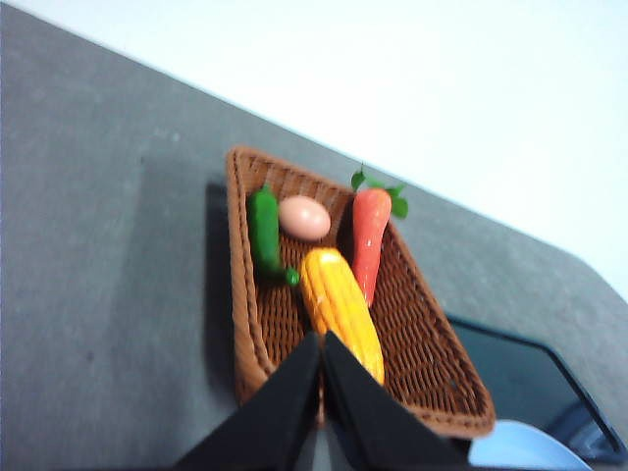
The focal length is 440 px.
What's the z-distance of the brown wicker basket at pixel 425,382 from the camera? A rough figure will do. Write "None" for anything that's not in the picture.
Answer: Approximately 35 cm
I'm wondering how far the surface at 189,352 is from the surface at 476,280. A rough figure will do.
Answer: Approximately 49 cm
How much distance separates the camera from the green vegetable? A rough figure will do. Write "None" for anything that's not in the picture.
Answer: Approximately 39 cm
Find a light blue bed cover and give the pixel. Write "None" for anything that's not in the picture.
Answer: None
